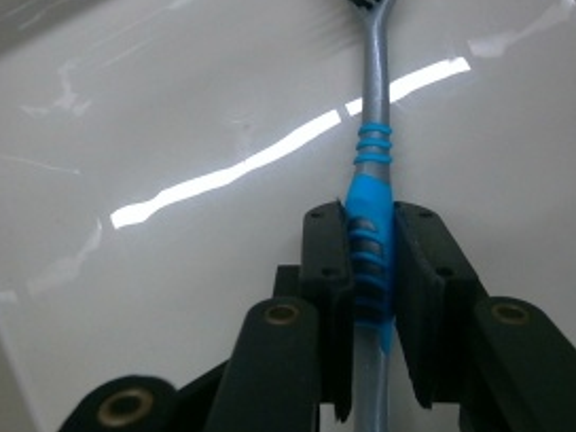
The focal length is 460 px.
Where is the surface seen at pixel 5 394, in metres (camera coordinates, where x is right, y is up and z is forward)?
(-0.073, -0.046, 0.126)

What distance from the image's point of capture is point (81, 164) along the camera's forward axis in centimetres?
12.7

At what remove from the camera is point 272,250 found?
0.12m

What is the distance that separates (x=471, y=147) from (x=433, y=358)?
0.06 meters

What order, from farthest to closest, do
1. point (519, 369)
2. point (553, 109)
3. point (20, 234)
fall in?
point (20, 234) > point (553, 109) > point (519, 369)

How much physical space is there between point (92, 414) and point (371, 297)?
0.05 m

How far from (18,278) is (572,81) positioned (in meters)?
0.15

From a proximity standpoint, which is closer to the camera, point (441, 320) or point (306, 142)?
point (441, 320)

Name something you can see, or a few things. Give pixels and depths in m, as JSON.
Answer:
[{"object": "shallow white tray", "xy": [147, 115], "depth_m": 0.124}]

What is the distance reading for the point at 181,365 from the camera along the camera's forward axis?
0.12 m

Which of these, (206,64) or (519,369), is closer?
(519,369)

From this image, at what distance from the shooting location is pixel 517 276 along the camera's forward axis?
108mm

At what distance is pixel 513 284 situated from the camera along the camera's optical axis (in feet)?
0.35

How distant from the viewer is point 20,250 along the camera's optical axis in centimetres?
13.0

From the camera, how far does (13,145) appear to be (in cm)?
13.1

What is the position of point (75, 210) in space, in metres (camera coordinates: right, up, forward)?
(-0.056, 0.001, 0.127)

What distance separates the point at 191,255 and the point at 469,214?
2.80 inches

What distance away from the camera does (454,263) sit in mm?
71
